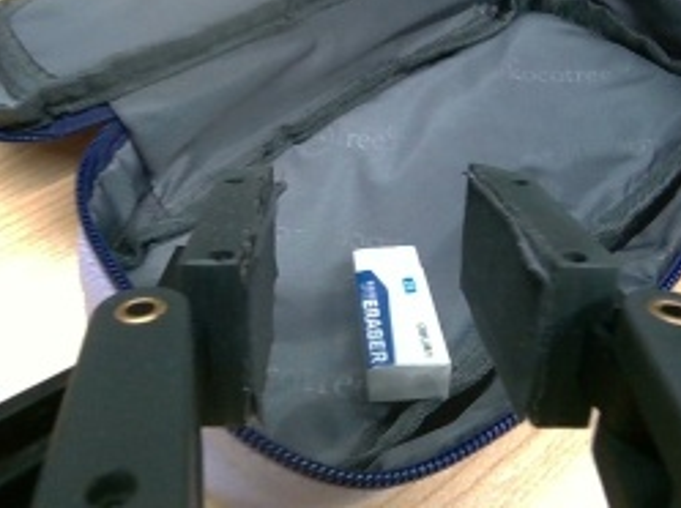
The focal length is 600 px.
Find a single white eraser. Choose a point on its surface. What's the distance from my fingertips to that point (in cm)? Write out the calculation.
Where the fingertips would meet: pixel (362, 220), depth ≈ 11.4 cm
Single white eraser: pixel (403, 318), depth ≈ 14.6 cm
Forward = object depth - fingertip depth = 14.6 - 11.4 = 3.2 cm
Right of the fingertips ≈ 1.3 cm
Down from the fingertips ≈ 2.6 cm
Straight-line distance = sqrt(forward^2 + right^2 + down^2) = sqrt(3.2^2 + 1.3^2 + 2.6^2) = 4.3 cm
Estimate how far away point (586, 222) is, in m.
0.17
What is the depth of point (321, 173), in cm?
19.2
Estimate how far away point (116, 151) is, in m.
0.17
